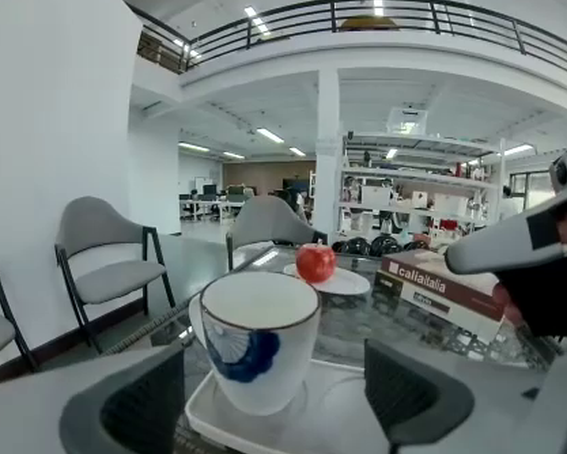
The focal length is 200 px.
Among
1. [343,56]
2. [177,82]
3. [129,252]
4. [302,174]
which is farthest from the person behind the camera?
[302,174]

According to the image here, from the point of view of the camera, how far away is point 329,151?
228.5 centimetres

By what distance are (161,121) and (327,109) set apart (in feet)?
12.40

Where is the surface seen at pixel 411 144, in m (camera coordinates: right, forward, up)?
(1.611, 2.330, 1.056)

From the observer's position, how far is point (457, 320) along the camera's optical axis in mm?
253

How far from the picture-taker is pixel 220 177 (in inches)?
248.08

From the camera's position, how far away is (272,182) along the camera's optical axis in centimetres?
581.6

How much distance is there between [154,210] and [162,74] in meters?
2.72

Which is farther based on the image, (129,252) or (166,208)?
(166,208)

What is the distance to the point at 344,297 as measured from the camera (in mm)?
372

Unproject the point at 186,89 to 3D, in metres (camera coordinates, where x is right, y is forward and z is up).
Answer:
(-1.534, 2.862, 2.288)

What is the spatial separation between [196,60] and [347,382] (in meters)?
4.56

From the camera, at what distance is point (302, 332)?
104 mm

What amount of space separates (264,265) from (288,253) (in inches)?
5.13

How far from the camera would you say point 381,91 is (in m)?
2.88

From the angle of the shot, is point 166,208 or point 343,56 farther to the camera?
point 166,208

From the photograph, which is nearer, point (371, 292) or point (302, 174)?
point (371, 292)

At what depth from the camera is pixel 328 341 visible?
0.25 meters

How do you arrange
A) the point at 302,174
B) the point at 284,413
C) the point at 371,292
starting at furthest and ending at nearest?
the point at 302,174, the point at 371,292, the point at 284,413

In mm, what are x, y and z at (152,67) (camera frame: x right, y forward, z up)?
(-1871, 2324, 2411)

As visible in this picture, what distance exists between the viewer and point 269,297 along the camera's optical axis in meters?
0.13

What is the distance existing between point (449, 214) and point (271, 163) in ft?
15.20

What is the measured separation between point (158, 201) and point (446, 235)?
6771 mm
